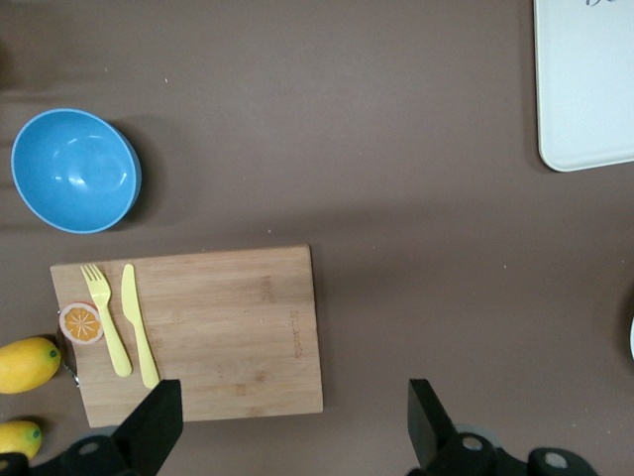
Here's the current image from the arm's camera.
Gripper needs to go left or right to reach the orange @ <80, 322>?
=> Hmm, left.
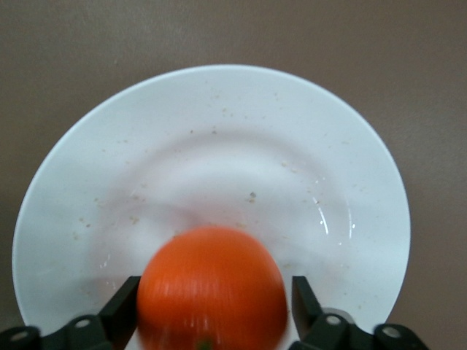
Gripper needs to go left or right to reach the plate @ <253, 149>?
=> Hmm, right.
